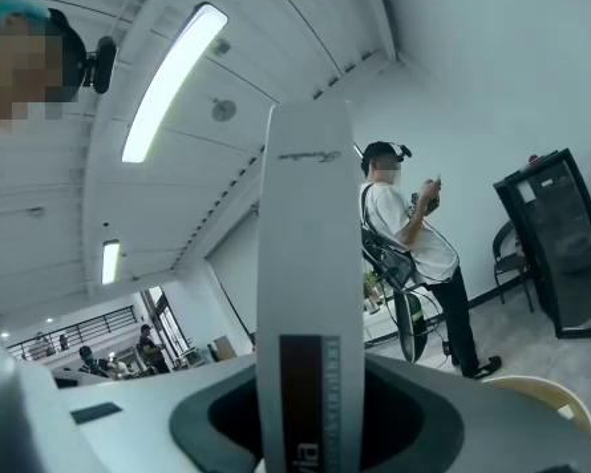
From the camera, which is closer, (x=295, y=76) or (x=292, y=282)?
(x=292, y=282)

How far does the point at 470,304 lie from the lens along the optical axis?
147.6 cm

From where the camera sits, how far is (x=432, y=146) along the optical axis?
1.62m

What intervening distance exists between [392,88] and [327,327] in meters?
2.57

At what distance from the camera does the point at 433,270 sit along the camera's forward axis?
2.748ft

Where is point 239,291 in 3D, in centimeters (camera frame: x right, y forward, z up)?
(-101.8, 351.0, -97.7)

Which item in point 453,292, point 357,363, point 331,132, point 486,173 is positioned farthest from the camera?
point 486,173

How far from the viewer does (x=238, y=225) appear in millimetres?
3345

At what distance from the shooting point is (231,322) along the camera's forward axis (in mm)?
3587

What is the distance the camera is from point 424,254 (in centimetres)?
87.3

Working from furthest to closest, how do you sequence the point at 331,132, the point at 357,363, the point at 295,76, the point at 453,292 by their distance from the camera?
the point at 295,76
the point at 453,292
the point at 331,132
the point at 357,363

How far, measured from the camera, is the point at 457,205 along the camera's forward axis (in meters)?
1.53

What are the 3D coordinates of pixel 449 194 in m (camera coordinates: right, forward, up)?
(1.442, 1.565, 0.428)

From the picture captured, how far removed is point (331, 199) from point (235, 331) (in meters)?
4.06

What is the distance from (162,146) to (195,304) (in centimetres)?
339.6

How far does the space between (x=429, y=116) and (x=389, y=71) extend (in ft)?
2.38

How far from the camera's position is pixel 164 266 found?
3.85 metres

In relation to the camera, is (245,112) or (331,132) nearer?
(331,132)

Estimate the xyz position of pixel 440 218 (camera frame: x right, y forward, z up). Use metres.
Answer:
(1.381, 1.635, 0.197)

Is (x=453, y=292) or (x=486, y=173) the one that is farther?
(x=486, y=173)

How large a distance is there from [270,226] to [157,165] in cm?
239.9

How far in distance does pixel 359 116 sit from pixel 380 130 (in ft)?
1.02

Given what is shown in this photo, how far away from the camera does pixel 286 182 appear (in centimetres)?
7.8
